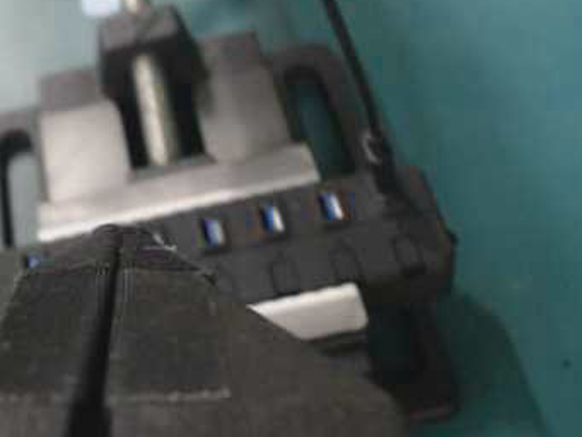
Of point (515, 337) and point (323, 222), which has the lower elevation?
Point (515, 337) is lower.
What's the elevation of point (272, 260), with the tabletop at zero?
Its height is 56mm.
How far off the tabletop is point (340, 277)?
Its height is 55mm.
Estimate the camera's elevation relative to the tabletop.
It's 358mm up.
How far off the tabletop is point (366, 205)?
Its height is 54mm.
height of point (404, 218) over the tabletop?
Its height is 54mm.
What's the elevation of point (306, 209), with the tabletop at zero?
Its height is 55mm.
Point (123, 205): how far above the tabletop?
Its height is 54mm.
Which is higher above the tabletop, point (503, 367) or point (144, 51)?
It's point (144, 51).
